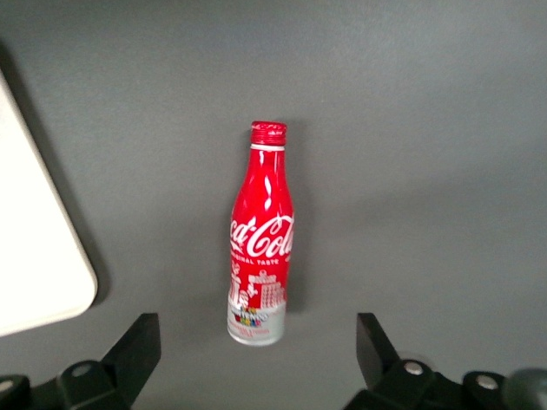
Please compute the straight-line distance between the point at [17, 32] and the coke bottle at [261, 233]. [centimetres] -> 25.1
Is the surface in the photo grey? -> Yes, it's grey.
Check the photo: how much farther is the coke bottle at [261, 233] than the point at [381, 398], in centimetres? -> 17.8
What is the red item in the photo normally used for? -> It is used to hold a soft drink for someone to drink.
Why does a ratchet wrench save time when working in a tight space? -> It can turn a bolt with short back-and-forth swings, without being lifted off each time.
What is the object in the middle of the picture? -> A Coca-Cola bottle.
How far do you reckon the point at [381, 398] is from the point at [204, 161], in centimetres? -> 24.5
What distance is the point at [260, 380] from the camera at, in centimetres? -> 34.8
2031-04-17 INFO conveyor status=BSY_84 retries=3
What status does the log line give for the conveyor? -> The conveyor's status is BSY_84.
